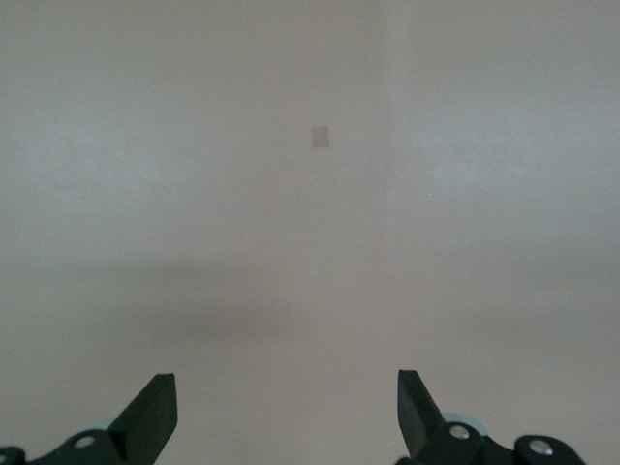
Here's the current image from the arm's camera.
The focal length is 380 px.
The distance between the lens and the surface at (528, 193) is 533 millimeters.
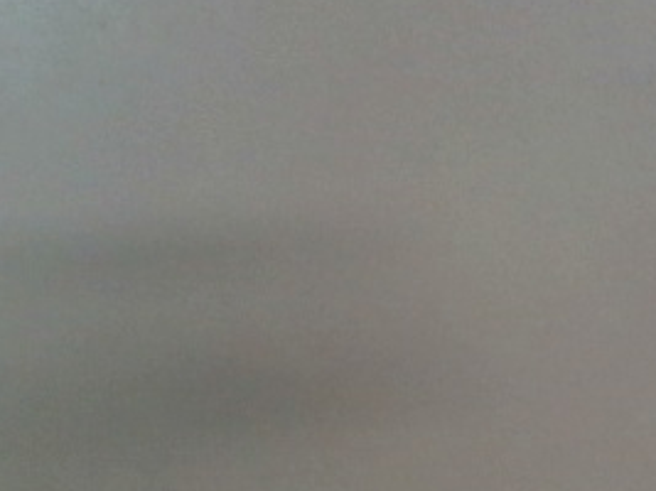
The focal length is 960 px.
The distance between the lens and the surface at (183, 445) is 613 millimeters.
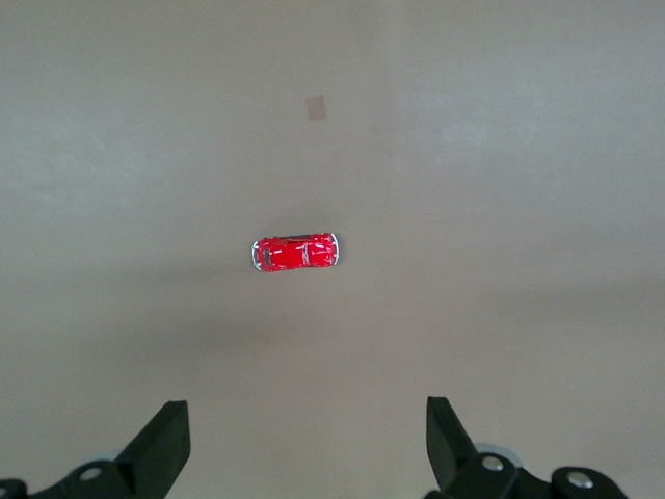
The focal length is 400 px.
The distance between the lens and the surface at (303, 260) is 546 millimeters.
